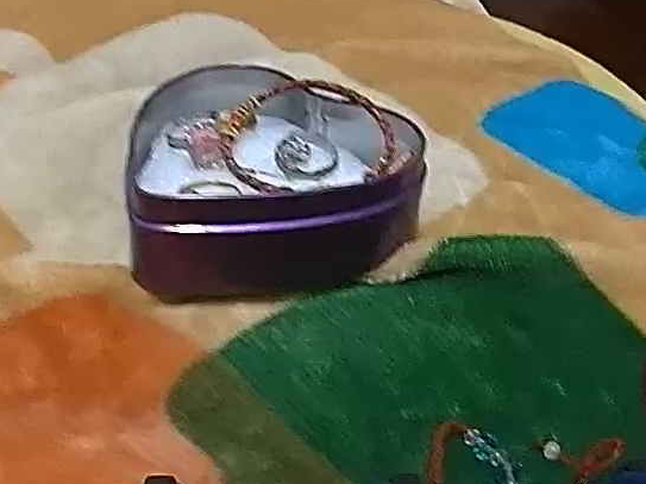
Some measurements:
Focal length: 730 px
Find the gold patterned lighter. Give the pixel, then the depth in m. No gold patterned lighter in this image
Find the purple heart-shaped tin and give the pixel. (276, 215)
